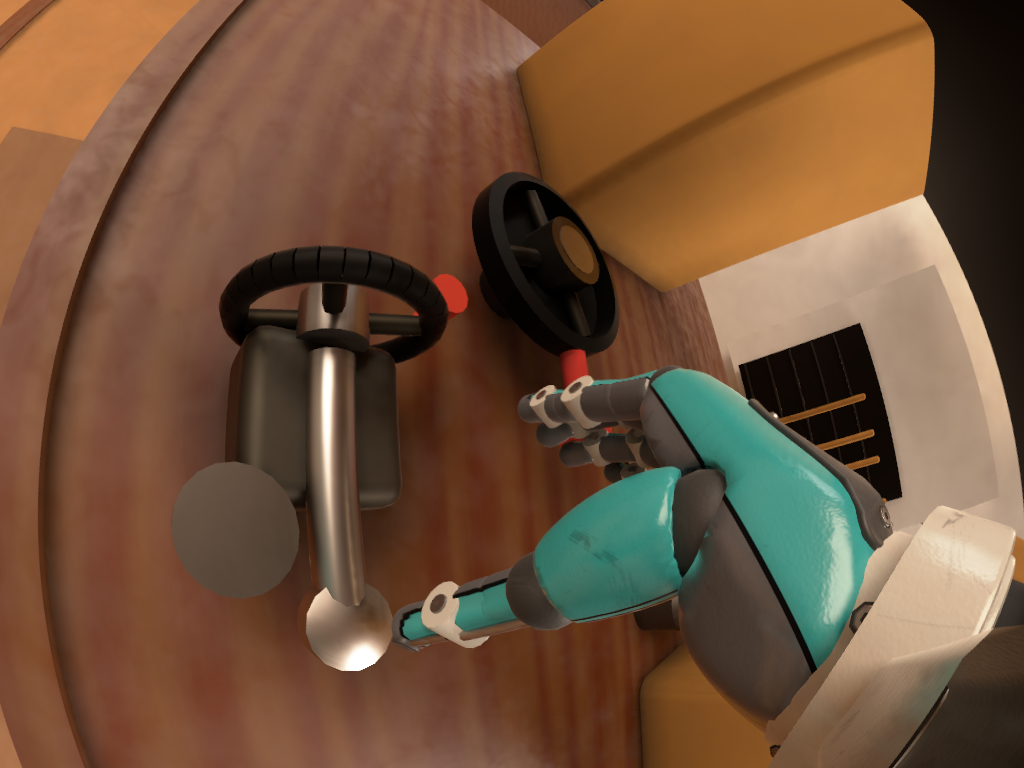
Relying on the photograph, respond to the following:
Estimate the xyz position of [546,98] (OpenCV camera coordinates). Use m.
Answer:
(0.056, -0.467, 0.586)

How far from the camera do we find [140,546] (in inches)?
5.73

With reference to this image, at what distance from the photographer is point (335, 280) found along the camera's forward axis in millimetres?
159

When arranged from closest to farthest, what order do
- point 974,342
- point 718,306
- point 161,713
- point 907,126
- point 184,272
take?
point 161,713, point 184,272, point 907,126, point 974,342, point 718,306

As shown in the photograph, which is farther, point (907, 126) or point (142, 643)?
point (907, 126)

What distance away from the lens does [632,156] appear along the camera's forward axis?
460mm

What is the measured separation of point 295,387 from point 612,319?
11.95 inches

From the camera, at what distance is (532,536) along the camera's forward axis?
0.35 metres

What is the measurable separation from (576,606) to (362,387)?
179 millimetres

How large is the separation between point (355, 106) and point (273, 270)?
0.30 metres

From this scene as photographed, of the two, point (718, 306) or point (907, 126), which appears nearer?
point (907, 126)

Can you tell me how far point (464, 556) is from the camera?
29.6 cm

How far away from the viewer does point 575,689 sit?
0.33m

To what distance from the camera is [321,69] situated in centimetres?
31.8

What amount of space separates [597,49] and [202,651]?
0.82m

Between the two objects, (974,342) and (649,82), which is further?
(974,342)

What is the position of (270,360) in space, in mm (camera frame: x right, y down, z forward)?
(-113, -11, 177)

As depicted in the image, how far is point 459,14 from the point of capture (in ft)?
1.95

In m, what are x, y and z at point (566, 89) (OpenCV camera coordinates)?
(0.086, -0.465, 0.555)

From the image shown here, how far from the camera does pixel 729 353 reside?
285.0 cm

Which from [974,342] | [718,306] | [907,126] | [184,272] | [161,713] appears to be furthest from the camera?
[718,306]

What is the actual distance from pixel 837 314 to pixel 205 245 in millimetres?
3040

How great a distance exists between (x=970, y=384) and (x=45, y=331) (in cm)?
325.9
